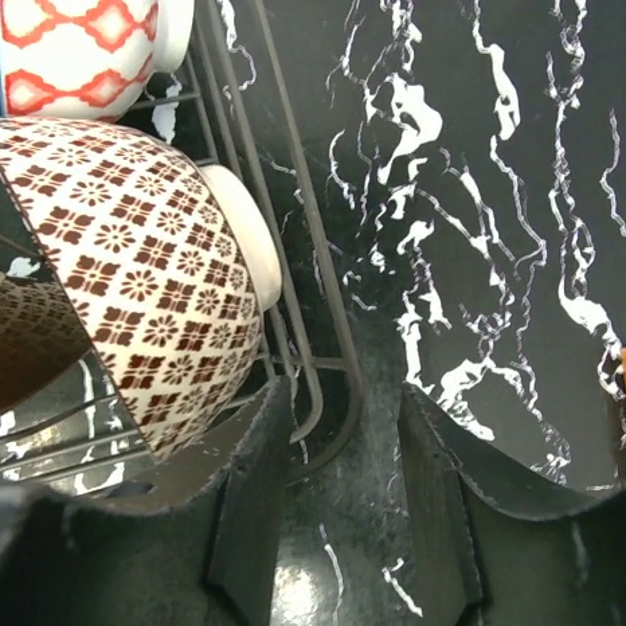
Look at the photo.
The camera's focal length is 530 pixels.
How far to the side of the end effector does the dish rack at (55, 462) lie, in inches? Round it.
5 left
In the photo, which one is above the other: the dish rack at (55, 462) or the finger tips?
the finger tips
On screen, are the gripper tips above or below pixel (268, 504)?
above
